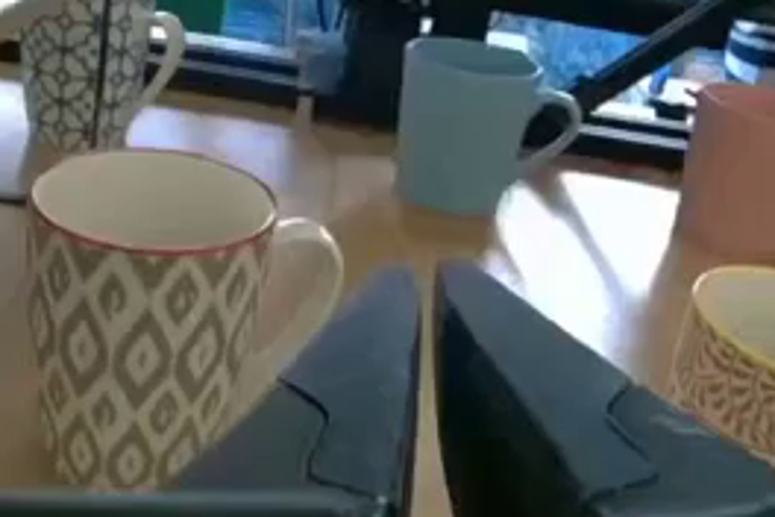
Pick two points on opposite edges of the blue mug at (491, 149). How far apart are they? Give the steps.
Actual size ≈ 11.3 cm
Endpoints: (491, 45), (491, 210)
Size in the image = 210 − 45 = 165 px
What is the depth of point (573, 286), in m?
0.55
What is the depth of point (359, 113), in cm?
75.9
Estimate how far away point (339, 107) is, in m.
0.76
